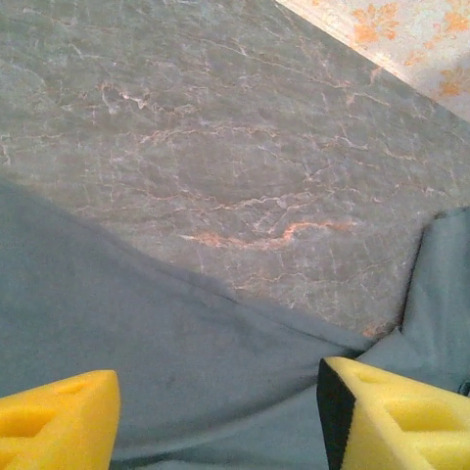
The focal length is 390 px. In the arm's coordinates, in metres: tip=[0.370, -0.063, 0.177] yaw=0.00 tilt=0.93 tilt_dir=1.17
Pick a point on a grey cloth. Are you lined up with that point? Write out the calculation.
Grey cloth: pixel (24, 298)
Spot straight below the gripper: (94, 384)
Gap right in the picture ≈ -0.046 m
Gap up in the picture ≈ 0.048 m
Picture right, in the arm's axes = (cos(yaw), sin(yaw)) = (cos(0.00), sin(0.00)) = (1.000, 0.000)
Picture up, in the arm's axes = (-sin(yaw), cos(yaw)) = (0.000, 1.000)
Move = gap right × picture right + gap up × picture up = -0.046 × (1.000, 0.000) + 0.048 × (0.000, 1.000) = (-0.046, 0.048) m
Goal = tip + move = (0.370, -0.063) + (-0.046, 0.048) = (0.324, -0.015) m
Distance to move = √((-0.046)² + 0.048²) = 0.066 m
Lined up (within 0.02 m)? 0.066 ≥ 0.02, so no
